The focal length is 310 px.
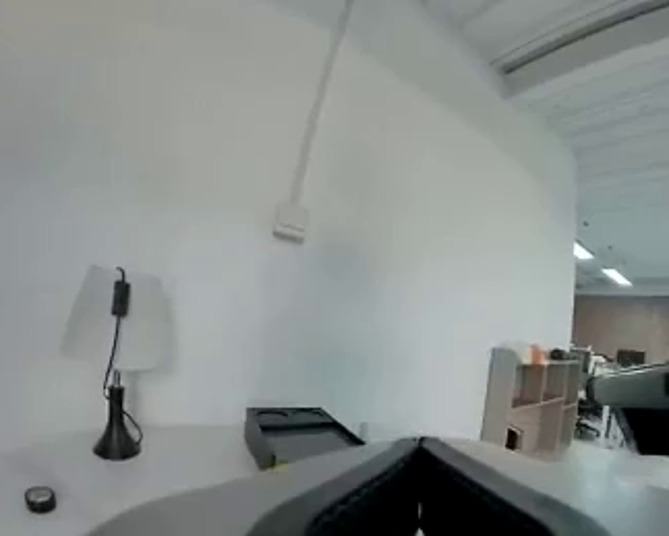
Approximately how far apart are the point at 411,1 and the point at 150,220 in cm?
146.4

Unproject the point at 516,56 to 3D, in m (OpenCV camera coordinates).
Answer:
(0.955, -1.237, 1.388)

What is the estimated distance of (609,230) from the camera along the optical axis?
2895mm

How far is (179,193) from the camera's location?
2.653ft

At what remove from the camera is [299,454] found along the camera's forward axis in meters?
0.574

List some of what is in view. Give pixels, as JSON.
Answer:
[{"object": "compact", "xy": [38, 499]}]

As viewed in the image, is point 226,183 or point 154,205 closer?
point 154,205

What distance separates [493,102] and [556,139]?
79.6 cm

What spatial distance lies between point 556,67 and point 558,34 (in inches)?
7.04

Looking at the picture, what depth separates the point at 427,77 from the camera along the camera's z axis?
1232 millimetres

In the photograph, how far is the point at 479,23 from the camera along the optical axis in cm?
127.9

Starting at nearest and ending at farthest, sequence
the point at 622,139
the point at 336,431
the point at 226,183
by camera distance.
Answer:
1. the point at 336,431
2. the point at 226,183
3. the point at 622,139

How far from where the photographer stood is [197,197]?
2.720ft

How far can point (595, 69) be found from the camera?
1.036 meters

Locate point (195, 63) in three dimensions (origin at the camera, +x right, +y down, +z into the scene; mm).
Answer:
(-423, -582, 825)

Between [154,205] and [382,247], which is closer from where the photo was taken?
[154,205]

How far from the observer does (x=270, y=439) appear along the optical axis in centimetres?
62.8

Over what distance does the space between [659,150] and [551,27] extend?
1440mm
